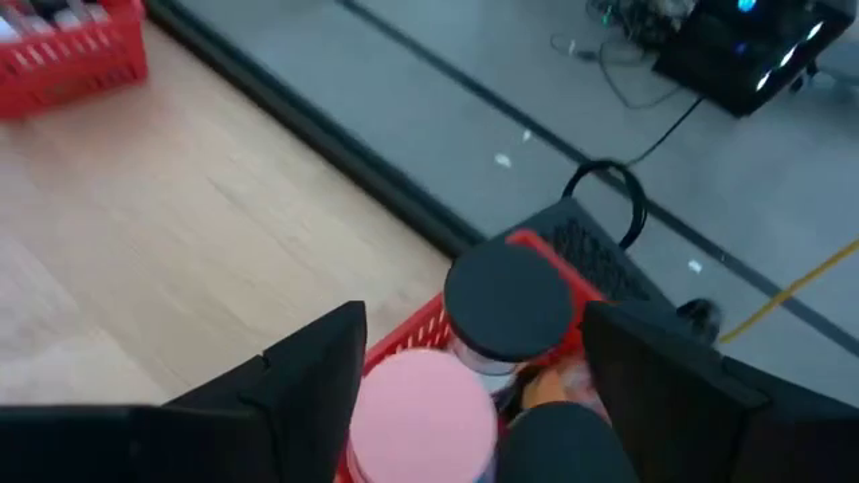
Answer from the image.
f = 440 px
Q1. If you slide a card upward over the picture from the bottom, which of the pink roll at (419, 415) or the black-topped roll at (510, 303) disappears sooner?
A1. The pink roll

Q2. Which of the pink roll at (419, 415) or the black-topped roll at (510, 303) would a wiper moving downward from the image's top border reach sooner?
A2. The black-topped roll

